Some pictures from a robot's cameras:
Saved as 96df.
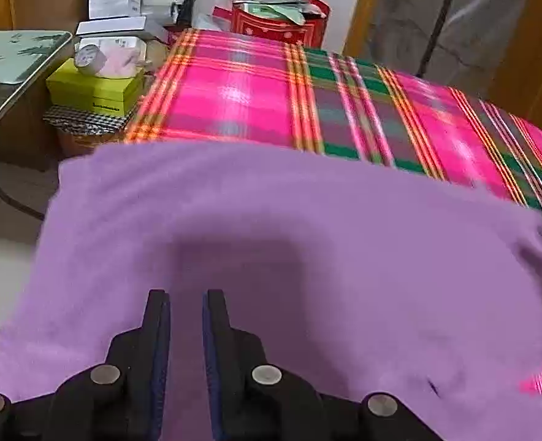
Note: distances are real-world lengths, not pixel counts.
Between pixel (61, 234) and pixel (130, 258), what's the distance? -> Around 5.0 centimeters.
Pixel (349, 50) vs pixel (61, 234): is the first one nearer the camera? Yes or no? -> No.
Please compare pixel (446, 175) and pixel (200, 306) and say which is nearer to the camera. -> Pixel (200, 306).
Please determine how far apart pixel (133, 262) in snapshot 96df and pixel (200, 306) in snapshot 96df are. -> Around 4.6 centimeters.
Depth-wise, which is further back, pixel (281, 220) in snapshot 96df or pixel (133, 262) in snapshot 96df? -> Pixel (281, 220) in snapshot 96df.
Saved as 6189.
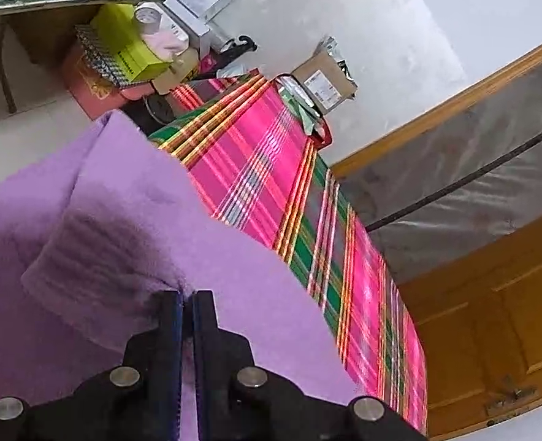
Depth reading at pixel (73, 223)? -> Around 12.2 centimeters.
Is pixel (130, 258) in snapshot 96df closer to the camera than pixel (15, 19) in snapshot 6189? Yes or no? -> Yes.
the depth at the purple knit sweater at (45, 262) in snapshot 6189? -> Around 11.8 centimeters.
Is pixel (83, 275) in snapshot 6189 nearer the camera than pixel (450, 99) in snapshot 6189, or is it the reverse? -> Pixel (83, 275) in snapshot 6189.
